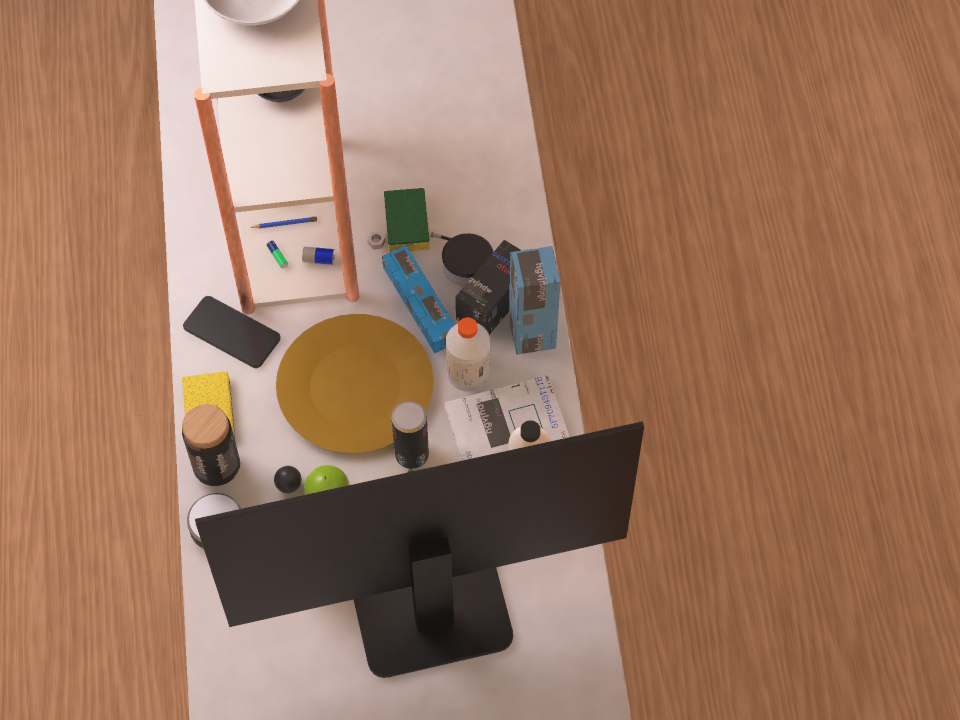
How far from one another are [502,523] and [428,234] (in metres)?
0.686

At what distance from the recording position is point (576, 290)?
3.904m

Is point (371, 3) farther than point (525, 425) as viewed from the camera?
Yes

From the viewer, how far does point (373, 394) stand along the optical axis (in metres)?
3.056

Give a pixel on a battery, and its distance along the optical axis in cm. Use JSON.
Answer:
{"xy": [277, 254], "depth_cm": 315.4}

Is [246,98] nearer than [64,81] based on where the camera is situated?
Yes

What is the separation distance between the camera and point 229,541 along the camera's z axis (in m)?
2.488

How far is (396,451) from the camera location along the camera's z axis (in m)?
2.967

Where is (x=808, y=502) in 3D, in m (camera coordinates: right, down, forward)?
(0.627, 0.272, 3.676)

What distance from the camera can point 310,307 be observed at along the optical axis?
3.138 meters

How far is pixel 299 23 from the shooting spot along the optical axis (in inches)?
105.65

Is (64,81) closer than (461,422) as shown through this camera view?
No

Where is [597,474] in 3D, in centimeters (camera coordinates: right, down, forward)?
(15.7, 15.3, 258.0)

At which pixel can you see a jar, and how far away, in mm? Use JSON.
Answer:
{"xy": [210, 445], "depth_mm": 2863}

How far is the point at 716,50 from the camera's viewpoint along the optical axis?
4.194 meters

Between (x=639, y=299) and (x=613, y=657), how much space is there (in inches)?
46.93

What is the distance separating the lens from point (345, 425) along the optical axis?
303.0cm

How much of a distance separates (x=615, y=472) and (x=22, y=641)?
145.0 centimetres

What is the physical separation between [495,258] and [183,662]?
1011 mm
